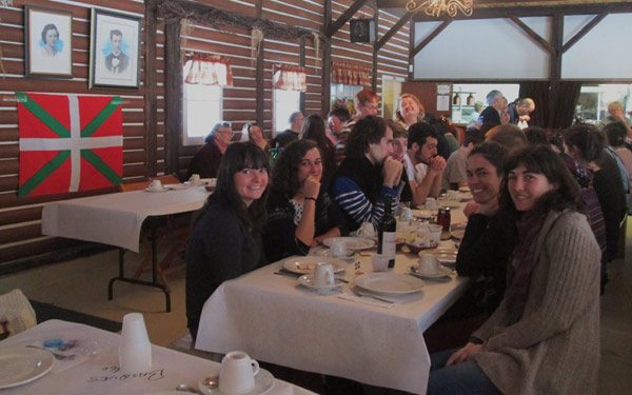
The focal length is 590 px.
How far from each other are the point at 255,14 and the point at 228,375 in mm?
7310

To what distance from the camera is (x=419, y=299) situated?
222 cm

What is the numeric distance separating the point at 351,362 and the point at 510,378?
55 centimetres

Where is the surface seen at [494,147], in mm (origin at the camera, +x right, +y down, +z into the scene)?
(900, -250, 2953)

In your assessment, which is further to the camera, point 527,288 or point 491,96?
point 491,96

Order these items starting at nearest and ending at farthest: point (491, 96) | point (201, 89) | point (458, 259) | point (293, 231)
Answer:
1. point (458, 259)
2. point (293, 231)
3. point (201, 89)
4. point (491, 96)

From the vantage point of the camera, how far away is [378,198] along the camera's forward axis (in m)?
3.78

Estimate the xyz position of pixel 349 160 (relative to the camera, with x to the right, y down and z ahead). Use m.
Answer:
(0.21, -0.23, 3.72)

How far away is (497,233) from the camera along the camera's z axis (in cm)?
253

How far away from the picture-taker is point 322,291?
88.4 inches

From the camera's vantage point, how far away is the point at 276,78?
8.56 m

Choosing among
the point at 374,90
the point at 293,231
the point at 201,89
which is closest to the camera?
the point at 293,231

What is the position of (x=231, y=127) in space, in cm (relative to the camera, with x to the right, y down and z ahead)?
(-103, -84, 708)

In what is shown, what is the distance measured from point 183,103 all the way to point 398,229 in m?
4.26

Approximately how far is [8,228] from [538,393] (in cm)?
464

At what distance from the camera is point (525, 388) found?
1935mm

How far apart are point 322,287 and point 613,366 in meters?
2.30

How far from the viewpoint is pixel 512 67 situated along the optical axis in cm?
1237

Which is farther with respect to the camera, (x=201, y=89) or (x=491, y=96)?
(x=491, y=96)

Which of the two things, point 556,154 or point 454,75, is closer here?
point 556,154

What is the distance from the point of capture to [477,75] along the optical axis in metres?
12.8

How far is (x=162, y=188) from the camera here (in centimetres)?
529

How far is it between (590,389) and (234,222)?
4.83 ft
